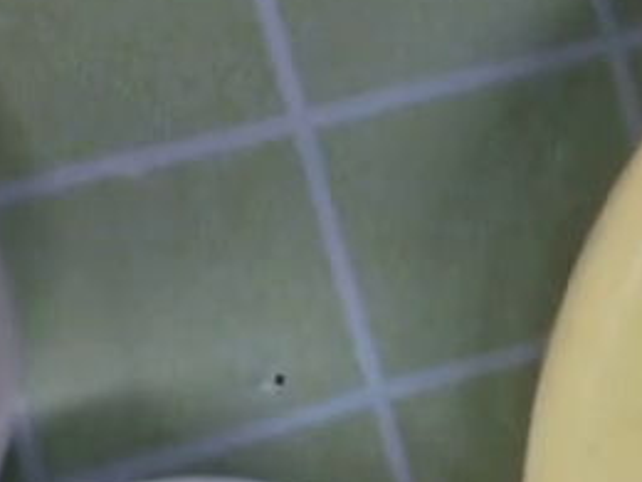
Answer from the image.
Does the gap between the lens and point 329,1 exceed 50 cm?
no
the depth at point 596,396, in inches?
about 8.5 in
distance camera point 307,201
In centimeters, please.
about 21.9 cm
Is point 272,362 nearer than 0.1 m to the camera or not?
no
